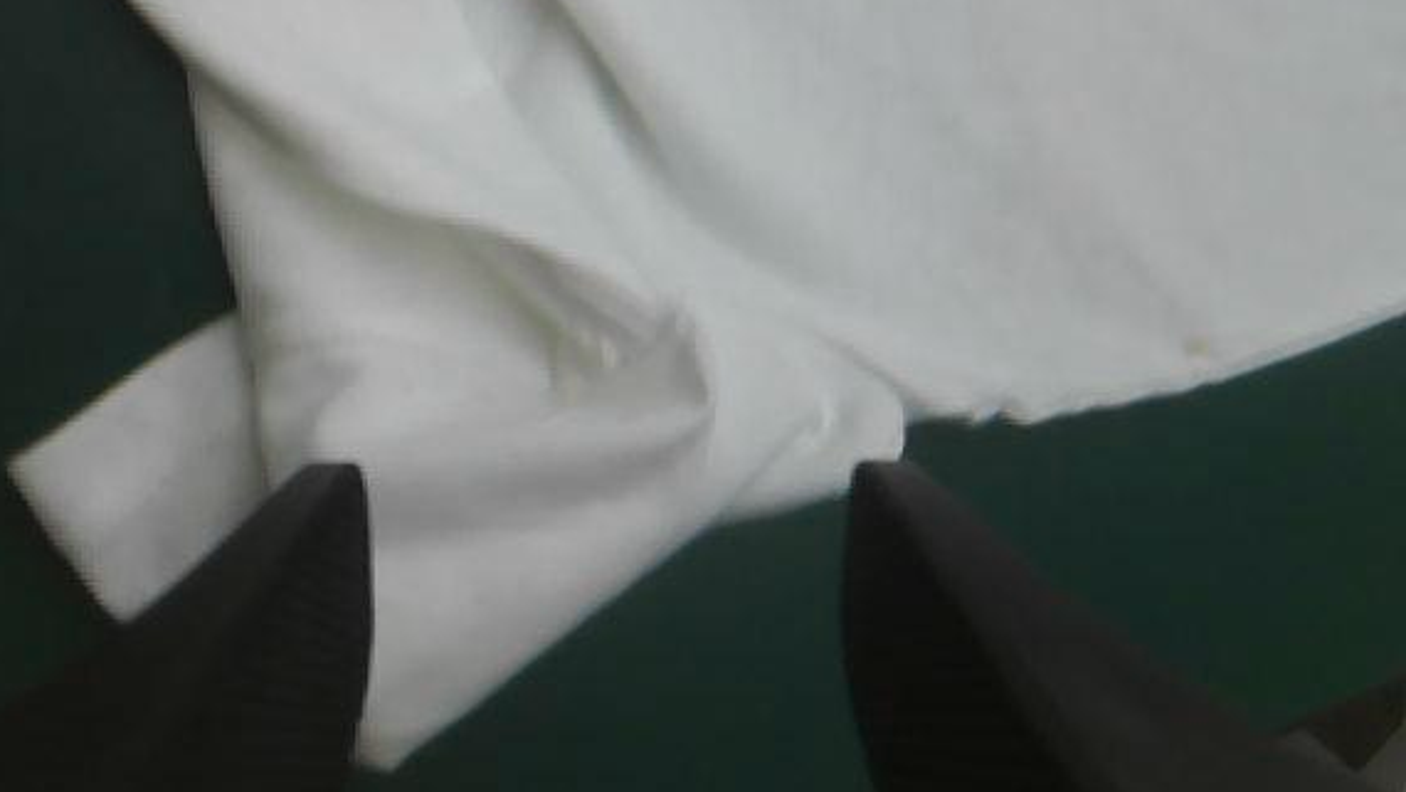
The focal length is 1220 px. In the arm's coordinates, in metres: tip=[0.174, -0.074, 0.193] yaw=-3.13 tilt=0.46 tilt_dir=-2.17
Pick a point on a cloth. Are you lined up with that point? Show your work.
Cloth: pixel (719, 90)
Spot straight below the gripper: (440, 397)
Gap right in the picture ≈ 0.062 m
Gap up in the picture ≈ 0.061 m
Picture right, in the arm's axes = (cos(yaw), sin(yaw)) = (cos(-3.13), sin(-3.13)) = (-1.000, -0.012)
Picture up, in the arm's axes = (-sin(yaw), cos(yaw)) = (0.012, -1.000)
Move = gap right * picture right + gap up * picture up = 0.062 * (-1.000, -0.012) + 0.061 * (0.012, -1.000) = (-0.061, -0.062) m
Goal = tip + move = (0.174, -0.074) + (-0.061, -0.062) = (0.113, -0.136) m
Length of the move = sqrt((-0.061)^2 + (-0.062)^2) = 0.087 m
Lined up (within 0.02 m)? 0.087 >= 0.02, so no
